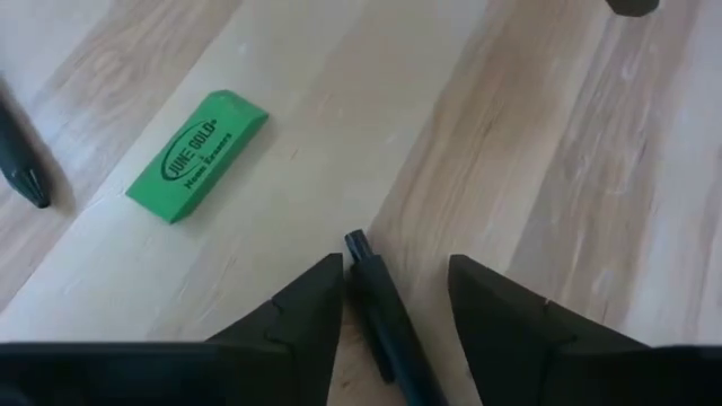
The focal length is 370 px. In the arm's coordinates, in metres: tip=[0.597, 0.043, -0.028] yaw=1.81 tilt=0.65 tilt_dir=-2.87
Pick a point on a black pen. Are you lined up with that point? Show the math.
Black pen: at (387, 316)
Where the gripper would land if it went straight down: (397, 267)
Offset right in the picture ≈ -0.005 m
Offset up in the picture ≈ -0.014 m
Picture right, in the arm's axes = (cos(yaw), sin(yaw)) = (cos(1.81), sin(1.81)) = (-0.237, 0.972)
Picture up, in the arm's axes = (-sin(yaw), cos(yaw)) = (-0.972, -0.237)
Move = offset right × picture right + offset up × picture up = -0.005 × (-0.237, 0.972) + (-0.014) × (-0.972, -0.237) = (0.015, -0.002) m
Target = tip + move = (0.597, 0.043) + (0.015, -0.002) = (0.612, 0.041) m
Length of the move = √(0.015² + (-0.002)²) = 0.015 m
Lined up (within 0.02 m)? 0.015 < 0.02, so yes
